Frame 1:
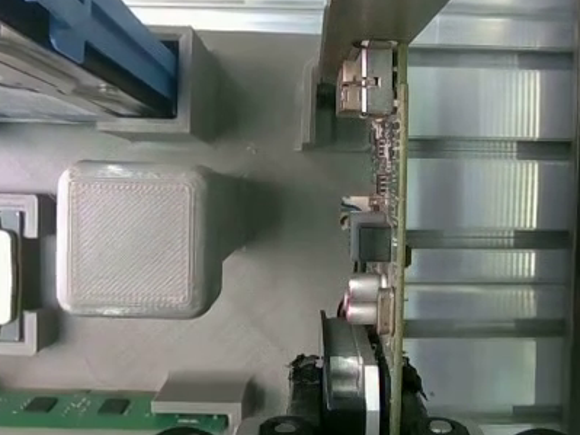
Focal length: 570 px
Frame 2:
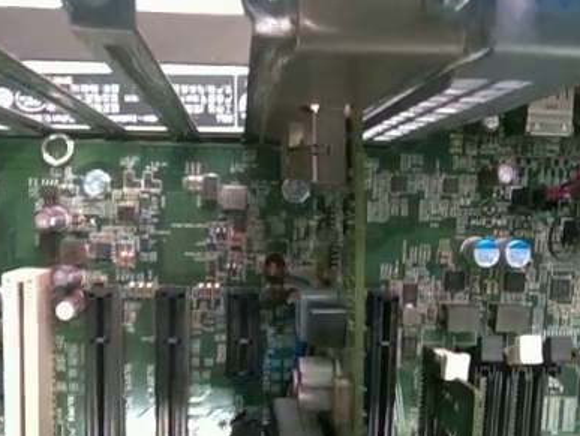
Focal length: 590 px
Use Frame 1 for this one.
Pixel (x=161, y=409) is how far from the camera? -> 226 millimeters.
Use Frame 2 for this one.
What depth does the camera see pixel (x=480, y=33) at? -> 71 millimeters.
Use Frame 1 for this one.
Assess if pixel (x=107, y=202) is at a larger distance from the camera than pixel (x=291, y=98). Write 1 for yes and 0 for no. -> 0
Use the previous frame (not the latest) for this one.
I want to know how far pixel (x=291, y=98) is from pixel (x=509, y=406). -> 167 millimeters.
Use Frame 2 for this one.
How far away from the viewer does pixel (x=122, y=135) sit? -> 169 millimeters.
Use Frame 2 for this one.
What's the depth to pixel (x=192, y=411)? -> 174 millimeters.
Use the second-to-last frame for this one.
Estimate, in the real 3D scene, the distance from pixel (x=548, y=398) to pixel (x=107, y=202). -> 224 millimeters.
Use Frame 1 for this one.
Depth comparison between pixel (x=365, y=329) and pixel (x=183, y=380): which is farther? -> Pixel (x=183, y=380).
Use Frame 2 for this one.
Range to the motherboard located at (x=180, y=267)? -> 174 millimeters.
